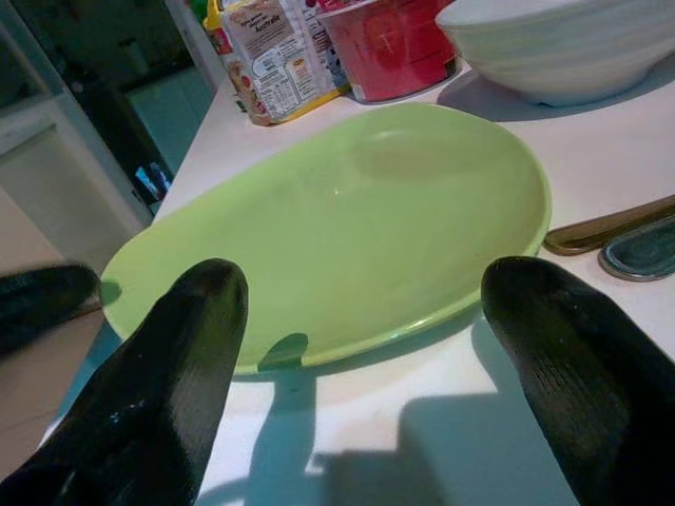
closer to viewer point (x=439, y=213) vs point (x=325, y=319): Point (x=325, y=319)
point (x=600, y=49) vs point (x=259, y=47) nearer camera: Point (x=600, y=49)
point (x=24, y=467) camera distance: 5.1 cm
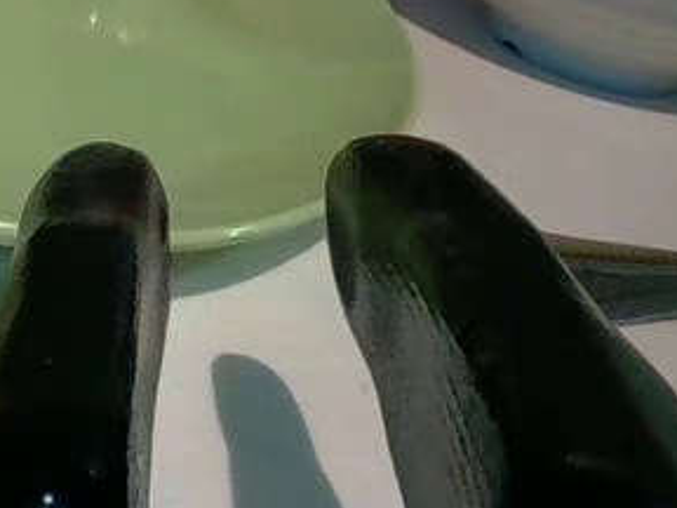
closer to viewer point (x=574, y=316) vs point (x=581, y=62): Point (x=574, y=316)
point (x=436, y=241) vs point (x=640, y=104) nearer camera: Point (x=436, y=241)
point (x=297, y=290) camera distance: 18.2 cm
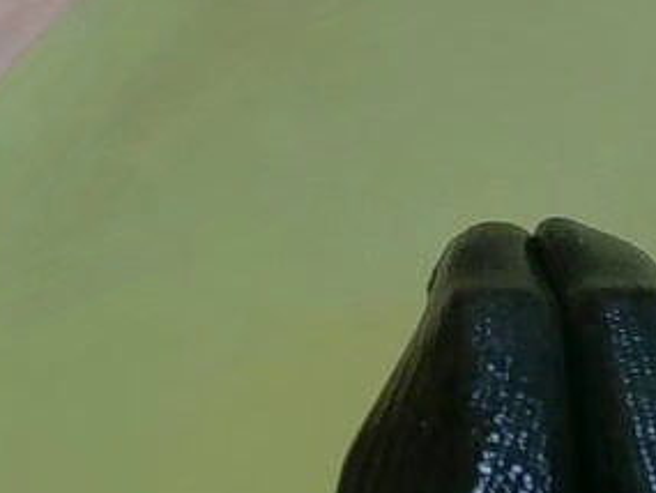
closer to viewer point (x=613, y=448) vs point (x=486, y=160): Point (x=613, y=448)
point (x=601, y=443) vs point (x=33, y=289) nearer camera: Point (x=601, y=443)
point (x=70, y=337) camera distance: 17.4 cm
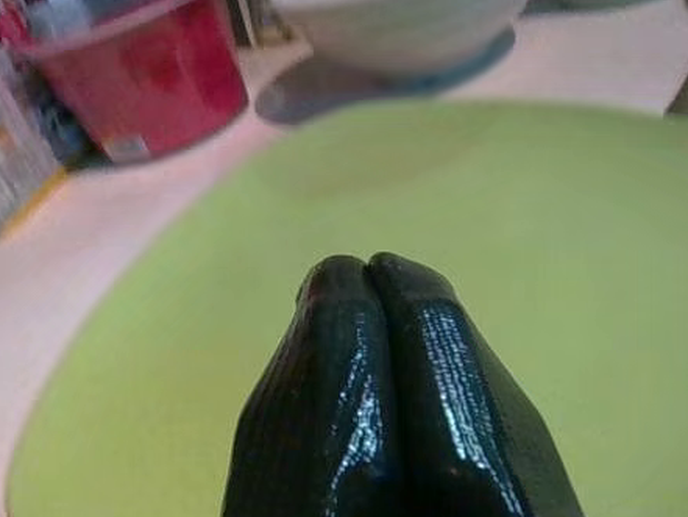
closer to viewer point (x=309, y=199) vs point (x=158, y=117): Point (x=309, y=199)
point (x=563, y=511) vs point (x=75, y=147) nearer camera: Point (x=563, y=511)
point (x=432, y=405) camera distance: 6.5 cm
